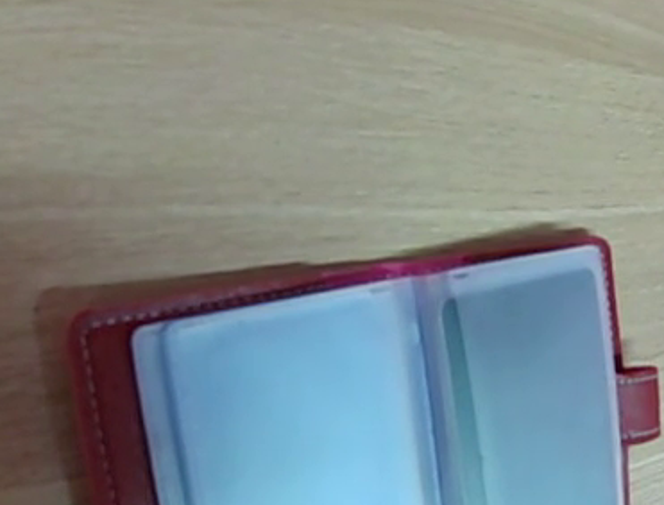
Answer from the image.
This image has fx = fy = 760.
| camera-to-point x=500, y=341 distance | 17.9 centimetres |
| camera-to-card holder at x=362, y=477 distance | 15.7 centimetres |
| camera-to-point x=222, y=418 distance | 14.2 centimetres |
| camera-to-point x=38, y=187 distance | 13.7 centimetres |
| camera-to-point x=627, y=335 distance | 22.6 centimetres |
